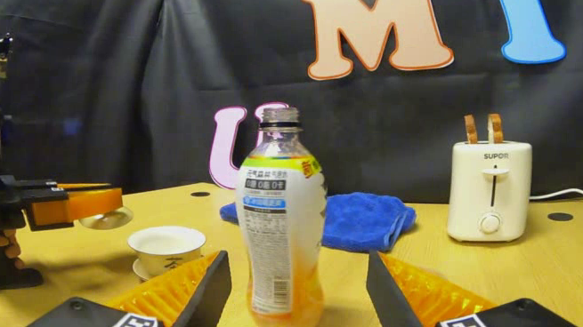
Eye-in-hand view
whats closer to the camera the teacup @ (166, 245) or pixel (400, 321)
pixel (400, 321)
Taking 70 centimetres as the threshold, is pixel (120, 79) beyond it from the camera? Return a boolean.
True
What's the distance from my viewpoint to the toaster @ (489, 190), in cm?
39
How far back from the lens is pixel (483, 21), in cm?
56
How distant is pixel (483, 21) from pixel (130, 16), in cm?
154
